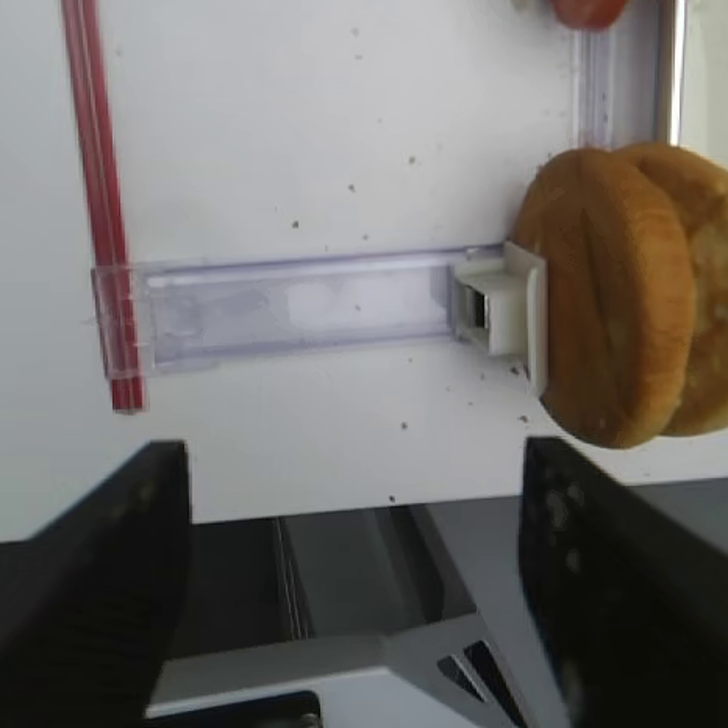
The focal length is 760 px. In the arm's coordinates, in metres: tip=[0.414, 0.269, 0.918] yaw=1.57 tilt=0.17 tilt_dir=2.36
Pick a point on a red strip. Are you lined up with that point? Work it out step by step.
Red strip: at (85, 47)
Where the gripper would land: (298, 288)
Error right in the image: about -0.065 m
Error up in the image: about 0.079 m
Image right, in the arm's axes = (cos(yaw), sin(yaw)) = (cos(1.57), sin(1.57)) = (0.001, 1.000)
Image up, in the arm's axes = (-sin(yaw), cos(yaw)) = (-1.000, 0.001)
Move = error right * image right + error up * image up = -0.065 * (0.001, 1.000) + 0.079 * (-1.000, 0.001) = (-0.079, -0.065) m
Target = tip + move = (0.414, 0.269) + (-0.079, -0.065) = (0.335, 0.204) m
Distance to move = sqrt((-0.079)^2 + (-0.065)^2) = 0.102 m
Lined up (within 0.02 m)? 0.102 >= 0.02, so no
